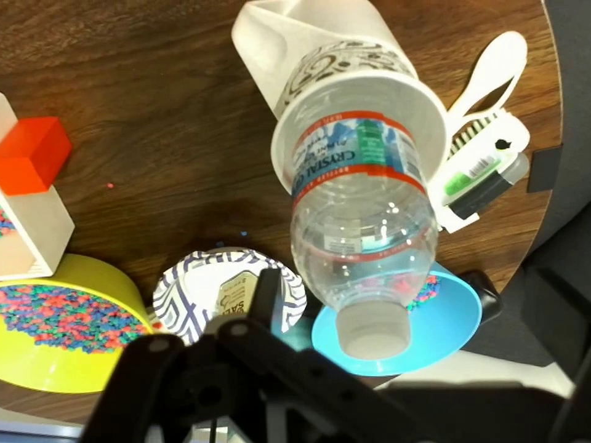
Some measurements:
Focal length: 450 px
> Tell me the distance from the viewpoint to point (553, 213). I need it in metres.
Roughly 1.436 metres.
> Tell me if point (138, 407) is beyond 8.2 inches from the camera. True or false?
false
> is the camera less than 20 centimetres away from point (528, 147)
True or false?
false
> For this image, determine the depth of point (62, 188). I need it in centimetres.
That's 40.7 centimetres.
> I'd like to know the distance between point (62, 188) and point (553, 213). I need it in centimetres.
146.8 centimetres
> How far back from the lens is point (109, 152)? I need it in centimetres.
Maybe 38.5 centimetres.
